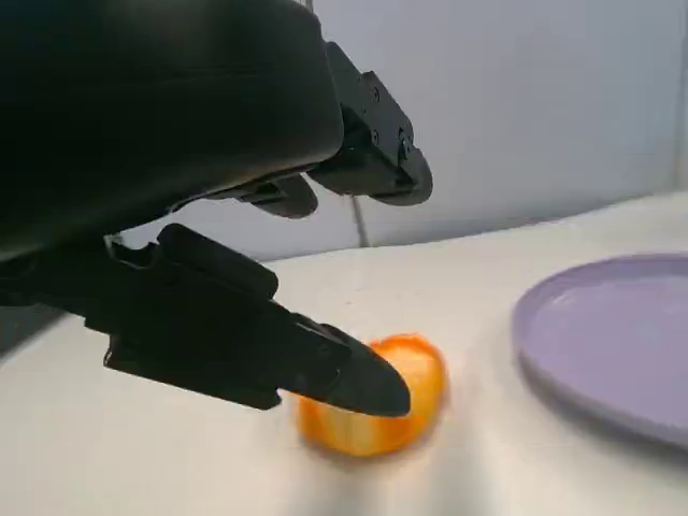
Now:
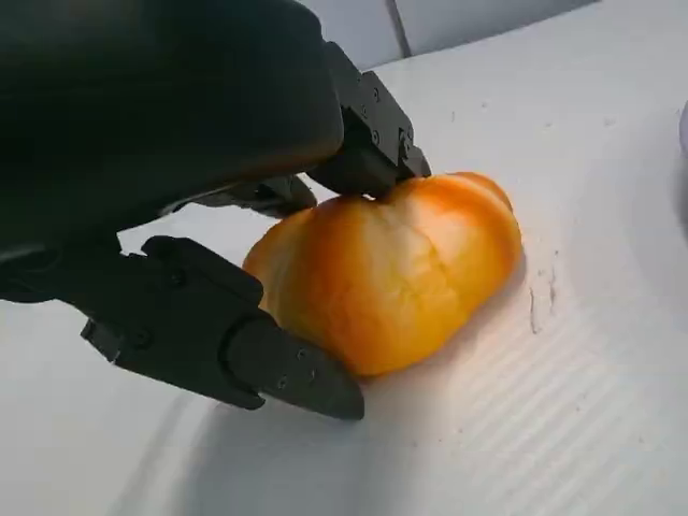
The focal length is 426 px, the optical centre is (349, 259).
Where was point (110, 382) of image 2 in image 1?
[177, 452]
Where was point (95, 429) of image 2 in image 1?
[176, 482]
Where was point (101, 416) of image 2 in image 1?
[178, 473]
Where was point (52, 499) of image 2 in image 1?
out of view
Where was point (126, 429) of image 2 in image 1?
[204, 479]
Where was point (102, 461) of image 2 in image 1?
[191, 499]
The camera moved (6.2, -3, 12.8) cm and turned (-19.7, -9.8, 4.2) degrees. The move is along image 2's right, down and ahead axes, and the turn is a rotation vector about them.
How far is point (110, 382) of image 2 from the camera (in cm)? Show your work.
Same point in image 1: (177, 452)
Lens distortion: small
With the camera's turn undone = (177, 452) rotated by (19.7, 9.8, -4.2) degrees = (276, 297)
Disparity in x = 276 - 110 = 166 px
Pixels from centre = 276 - 349 = -73 px
Depth = (focal length * move right - pixels from centre * move ahead) / disparity = (426 * 6.2 - (-73) * 12.8) / 166 = (2641.2 - (-934.4)) / 166 = 3575.6 / 166 = 21.5 cm
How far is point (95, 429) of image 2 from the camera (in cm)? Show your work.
Same point in image 1: (176, 482)
Lens distortion: small
With the camera's turn undone = (176, 482) rotated by (19.7, 9.8, -4.2) degrees = (279, 320)
Disparity in x = 279 - 95 = 184 px
Pixels from centre = 279 - 349 = -70 px
Depth = (focal length * move right - pixels from centre * move ahead) / disparity = (426 * 6.2 - (-70) * 12.8) / 184 = (2641.2 - (-896)) / 184 = 3537.2 / 184 = 19.2 cm
